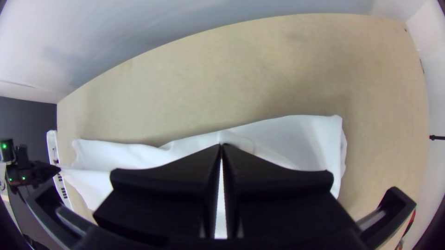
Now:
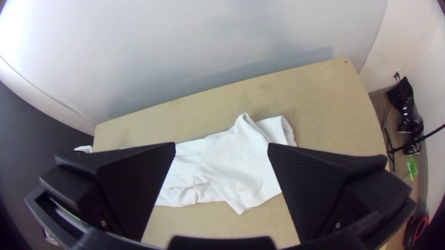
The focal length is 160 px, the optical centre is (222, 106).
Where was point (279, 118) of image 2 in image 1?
[337, 123]
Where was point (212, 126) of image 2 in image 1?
[183, 114]
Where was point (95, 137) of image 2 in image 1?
[57, 119]
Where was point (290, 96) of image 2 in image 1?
[343, 66]
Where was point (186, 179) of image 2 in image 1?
hidden
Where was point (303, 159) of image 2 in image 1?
on the gripper
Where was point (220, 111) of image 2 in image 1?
[199, 83]
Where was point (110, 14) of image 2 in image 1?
out of view
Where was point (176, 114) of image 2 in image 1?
[126, 87]
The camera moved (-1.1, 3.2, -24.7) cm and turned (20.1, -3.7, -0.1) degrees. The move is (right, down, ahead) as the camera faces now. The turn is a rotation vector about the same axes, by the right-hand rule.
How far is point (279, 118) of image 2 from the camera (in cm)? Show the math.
Same point in image 1: (337, 123)
Lens distortion: too large to triangulate
Depth ≈ 35.7 cm
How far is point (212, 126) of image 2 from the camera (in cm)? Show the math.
Same point in image 1: (183, 114)
Lens distortion: small
With the camera's turn undone = (183, 114) rotated by (-20.1, 3.7, 0.1) degrees = (191, 173)
Shift in y = 173 - 126 = 47 px
Pixels from centre = 173 - 106 = 67 px
Depth = (focal length · move down - pixels from centre · move ahead) / shift = (160 · 3.2 - 67 · (-24.7)) / 47 = (512 - (-1654.9)) / 47 = 2166.9 / 47 = 46.1 cm
